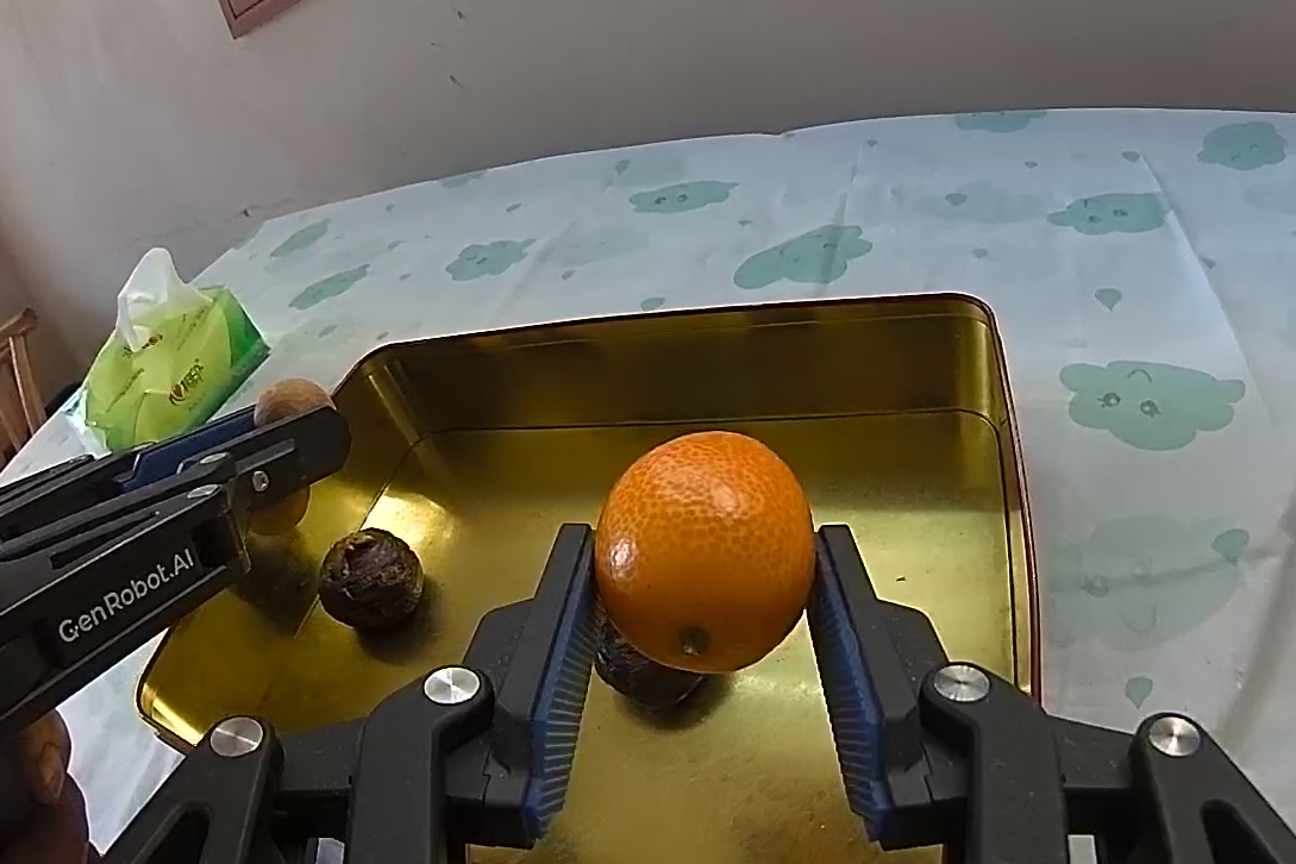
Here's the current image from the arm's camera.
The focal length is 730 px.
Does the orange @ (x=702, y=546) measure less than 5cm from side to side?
Yes.
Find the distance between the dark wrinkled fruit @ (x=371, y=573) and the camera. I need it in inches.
The camera is 8.5in from the dark wrinkled fruit @ (x=371, y=573).
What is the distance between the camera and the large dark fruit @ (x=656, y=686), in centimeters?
17.6cm or so.
